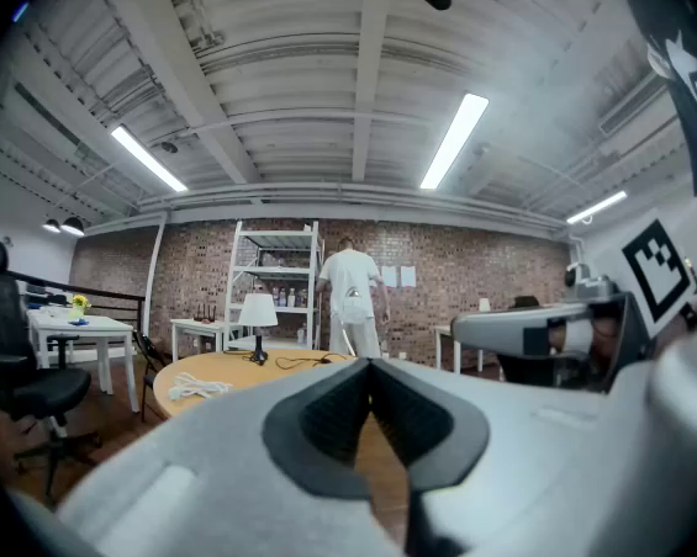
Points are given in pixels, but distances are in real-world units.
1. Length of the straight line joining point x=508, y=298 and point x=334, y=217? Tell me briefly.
Estimated: 9.9 ft.
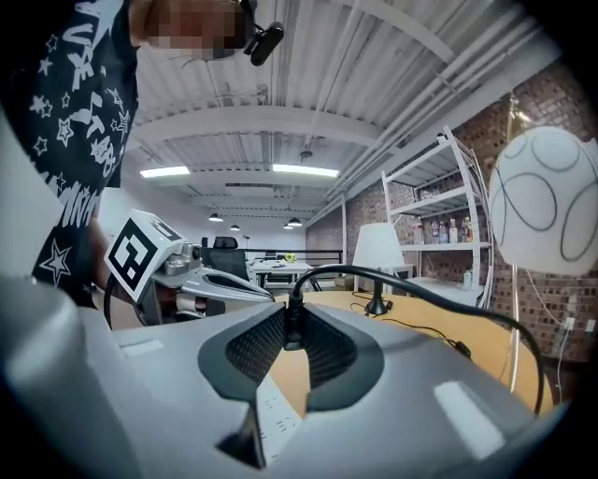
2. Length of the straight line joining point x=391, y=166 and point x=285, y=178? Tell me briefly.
Estimated: 7.1 ft.
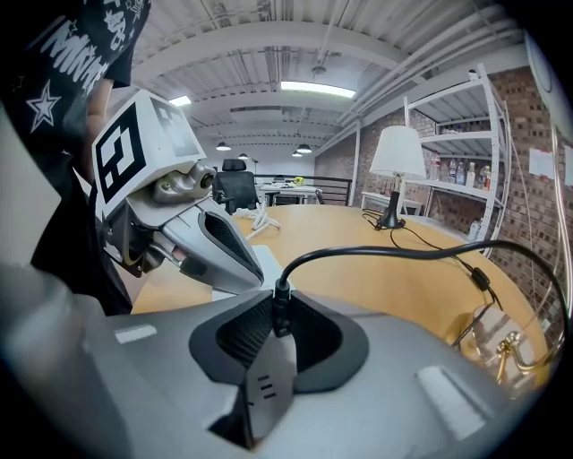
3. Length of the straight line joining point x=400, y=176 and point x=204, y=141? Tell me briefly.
Estimated: 19.0 ft.
